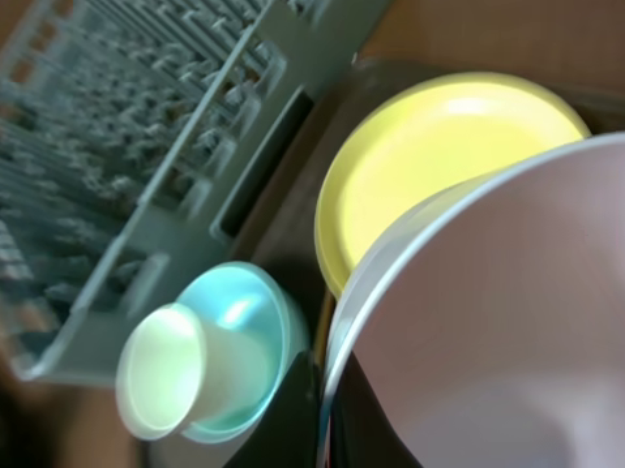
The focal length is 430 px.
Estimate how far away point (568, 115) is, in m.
0.256
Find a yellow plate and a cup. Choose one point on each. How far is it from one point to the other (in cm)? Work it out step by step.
Yellow plate: pixel (472, 121), depth ≈ 30.1 cm
Cup: pixel (195, 372), depth ≈ 25.1 cm
Offset in the image plane ≈ 24.5 cm
Depth offset = 30.1 - 25.1 = 5.0 cm
Total distance = sqrt(offset in the image plane^2 + depth offset^2) = sqrt(24.5^2 + 5.0^2) = 25.0 cm
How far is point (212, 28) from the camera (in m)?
0.495
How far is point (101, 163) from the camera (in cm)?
53.6
